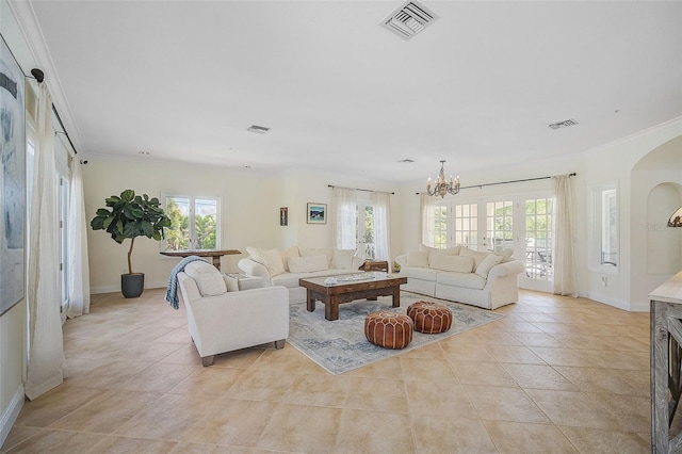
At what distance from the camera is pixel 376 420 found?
1970mm

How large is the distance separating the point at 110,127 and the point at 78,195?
1.15m

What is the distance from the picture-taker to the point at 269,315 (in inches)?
120

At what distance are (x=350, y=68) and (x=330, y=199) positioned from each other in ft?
15.7

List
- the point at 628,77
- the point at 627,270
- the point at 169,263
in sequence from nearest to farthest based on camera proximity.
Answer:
1. the point at 628,77
2. the point at 627,270
3. the point at 169,263

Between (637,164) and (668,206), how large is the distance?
0.84 metres

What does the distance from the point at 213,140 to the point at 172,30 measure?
272 cm

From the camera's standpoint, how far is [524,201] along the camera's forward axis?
20.6 ft

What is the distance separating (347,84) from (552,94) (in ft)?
6.72

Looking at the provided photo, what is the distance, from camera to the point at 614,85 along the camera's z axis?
2951mm

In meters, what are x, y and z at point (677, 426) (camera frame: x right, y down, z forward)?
(2.07, 1.23, 1.93)

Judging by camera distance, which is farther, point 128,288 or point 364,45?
point 128,288

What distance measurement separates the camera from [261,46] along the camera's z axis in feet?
7.66

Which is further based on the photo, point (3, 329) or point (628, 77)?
point (628, 77)

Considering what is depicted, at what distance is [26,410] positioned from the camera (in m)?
2.08

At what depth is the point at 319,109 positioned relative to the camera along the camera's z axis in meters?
3.54

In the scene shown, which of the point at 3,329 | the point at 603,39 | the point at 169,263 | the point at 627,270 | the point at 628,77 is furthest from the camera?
the point at 169,263

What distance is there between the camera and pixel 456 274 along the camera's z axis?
5172mm

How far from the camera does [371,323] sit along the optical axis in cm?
317

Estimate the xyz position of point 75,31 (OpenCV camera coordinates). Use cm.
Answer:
(-185, -136, 219)

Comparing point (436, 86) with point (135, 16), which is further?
point (436, 86)

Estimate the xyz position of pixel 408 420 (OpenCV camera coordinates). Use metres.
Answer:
(0.42, 1.21, 1.97)

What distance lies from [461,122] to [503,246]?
146 inches
